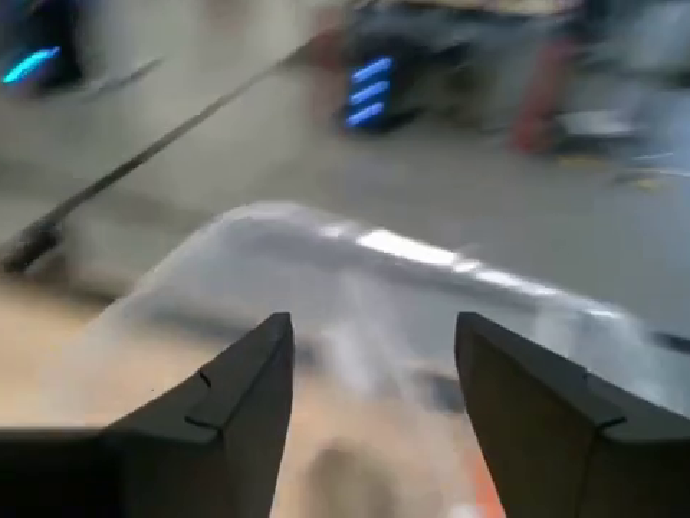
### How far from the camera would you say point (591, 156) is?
2.81 m.

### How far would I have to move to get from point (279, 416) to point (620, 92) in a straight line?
4.11 m.

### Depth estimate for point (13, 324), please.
0.40 m.

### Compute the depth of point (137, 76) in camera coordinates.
3.08 m.

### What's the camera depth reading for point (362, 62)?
2.57 m.

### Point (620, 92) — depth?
3.43 m.

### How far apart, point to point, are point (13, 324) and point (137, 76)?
3.17 m.

